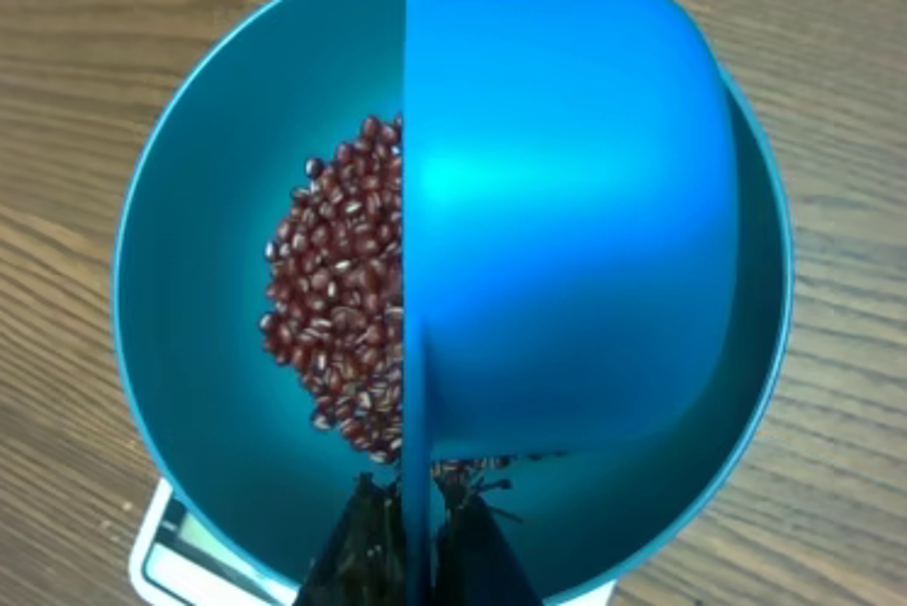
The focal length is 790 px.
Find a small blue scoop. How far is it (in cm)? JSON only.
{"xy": [572, 161], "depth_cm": 10.3}
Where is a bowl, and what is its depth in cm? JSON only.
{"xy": [280, 91], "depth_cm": 23.6}
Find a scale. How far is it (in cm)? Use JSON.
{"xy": [193, 578], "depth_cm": 27.1}
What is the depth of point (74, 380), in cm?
31.1
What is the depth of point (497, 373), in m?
0.108
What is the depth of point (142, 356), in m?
0.204
